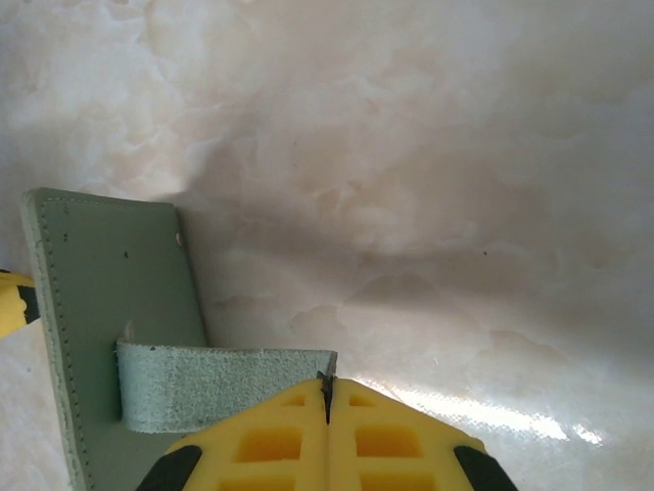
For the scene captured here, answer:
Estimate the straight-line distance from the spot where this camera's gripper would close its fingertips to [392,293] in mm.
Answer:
48

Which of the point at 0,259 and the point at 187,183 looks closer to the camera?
the point at 187,183

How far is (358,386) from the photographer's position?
86 mm

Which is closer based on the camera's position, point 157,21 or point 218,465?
point 218,465

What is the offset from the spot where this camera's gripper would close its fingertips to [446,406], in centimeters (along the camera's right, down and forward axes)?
(3.7, 1.4, 3.4)

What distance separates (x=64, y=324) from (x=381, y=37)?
0.121 meters

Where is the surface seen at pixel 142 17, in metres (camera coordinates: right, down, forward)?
(-0.079, -0.099, 0.171)

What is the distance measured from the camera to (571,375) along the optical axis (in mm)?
109

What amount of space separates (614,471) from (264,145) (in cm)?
14.6

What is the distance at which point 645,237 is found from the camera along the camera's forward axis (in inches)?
3.81

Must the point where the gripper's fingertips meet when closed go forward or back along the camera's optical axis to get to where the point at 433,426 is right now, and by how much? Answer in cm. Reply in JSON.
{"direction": "back", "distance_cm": 2.5}

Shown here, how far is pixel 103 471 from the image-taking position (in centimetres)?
10.7

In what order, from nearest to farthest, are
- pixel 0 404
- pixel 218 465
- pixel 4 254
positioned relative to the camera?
pixel 218 465 < pixel 4 254 < pixel 0 404

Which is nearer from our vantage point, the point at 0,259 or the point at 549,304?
the point at 549,304

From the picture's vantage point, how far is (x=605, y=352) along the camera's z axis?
0.341 feet

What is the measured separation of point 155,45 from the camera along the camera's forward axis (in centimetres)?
16.9

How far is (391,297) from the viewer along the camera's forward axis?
13.1cm

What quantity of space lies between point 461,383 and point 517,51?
0.314 ft

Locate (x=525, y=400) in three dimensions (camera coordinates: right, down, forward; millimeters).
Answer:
(57, 44, 115)

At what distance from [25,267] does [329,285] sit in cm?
21.8

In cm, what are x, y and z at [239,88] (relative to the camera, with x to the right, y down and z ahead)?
(-3.3, -6.0, 15.0)

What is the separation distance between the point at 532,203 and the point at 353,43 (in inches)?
2.88

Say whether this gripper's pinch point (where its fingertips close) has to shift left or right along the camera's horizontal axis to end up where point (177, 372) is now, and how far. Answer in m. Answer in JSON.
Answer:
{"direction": "left", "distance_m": 0.042}

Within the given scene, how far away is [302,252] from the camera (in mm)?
146

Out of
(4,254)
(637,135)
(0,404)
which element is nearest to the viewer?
(637,135)

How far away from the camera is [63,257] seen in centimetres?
10.7
